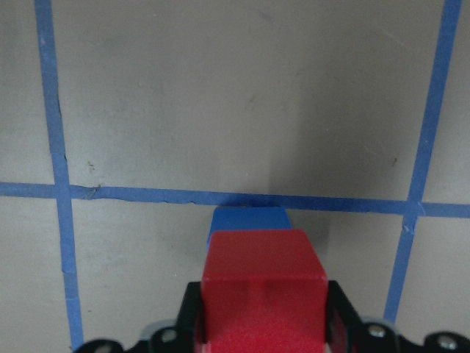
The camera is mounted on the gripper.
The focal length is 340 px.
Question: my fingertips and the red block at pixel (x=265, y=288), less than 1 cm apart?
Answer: no

